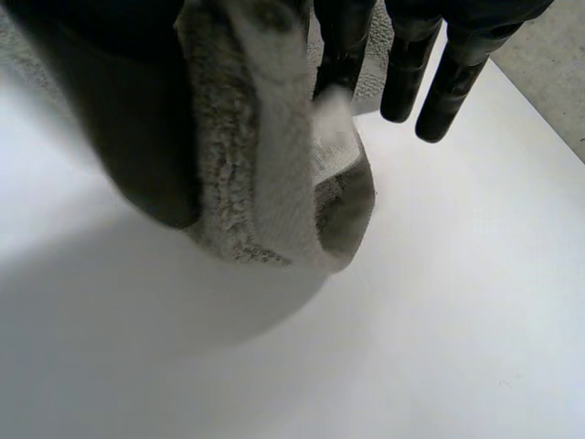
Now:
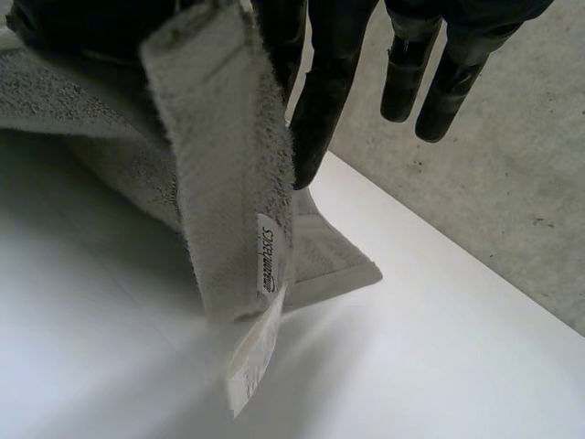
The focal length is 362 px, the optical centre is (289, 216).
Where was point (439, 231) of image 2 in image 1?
[529, 103]
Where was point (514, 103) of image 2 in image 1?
out of view
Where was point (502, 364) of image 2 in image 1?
[558, 249]
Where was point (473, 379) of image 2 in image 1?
[526, 256]
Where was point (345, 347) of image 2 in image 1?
[406, 202]
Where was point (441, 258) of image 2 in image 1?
[524, 132]
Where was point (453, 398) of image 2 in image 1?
[501, 269]
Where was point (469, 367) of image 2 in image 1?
[524, 245]
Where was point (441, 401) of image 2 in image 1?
[488, 269]
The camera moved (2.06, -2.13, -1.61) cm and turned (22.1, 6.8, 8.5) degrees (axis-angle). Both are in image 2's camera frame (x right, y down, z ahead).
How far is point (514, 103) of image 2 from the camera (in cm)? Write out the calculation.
In image 1: out of view, so can't triangulate
Estimated depth ≈ 54.8 cm
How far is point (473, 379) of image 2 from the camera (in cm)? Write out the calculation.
In image 1: (526, 256)
Lens distortion: small
With the camera's turn undone = (526, 256) rotated by (-22.1, -6.8, -8.5) degrees = (503, 366)
Parallax in x = 503 - 473 = 30 px
Pixels from centre = 503 - 289 = 214 px
Depth = (focal length × move right - pixels from centre × move ahead) / parallax = (362 × 2.06 - 214 × (-1.61)) / 30 = (745.72 - (-344.54)) / 30 = 1090.26 / 30 = 36.3 cm
